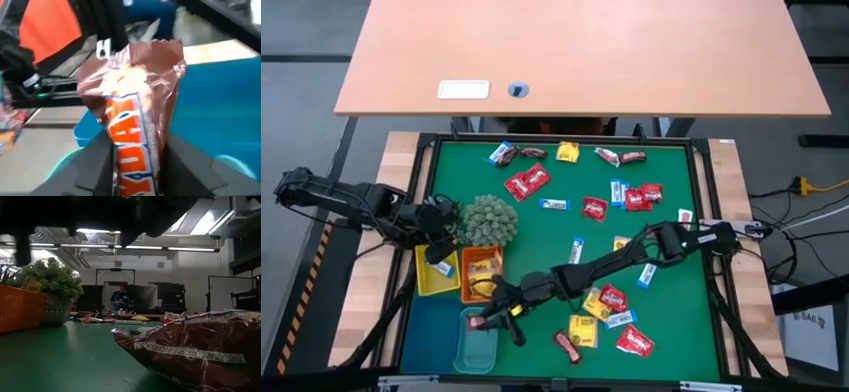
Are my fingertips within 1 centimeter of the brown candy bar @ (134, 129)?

No

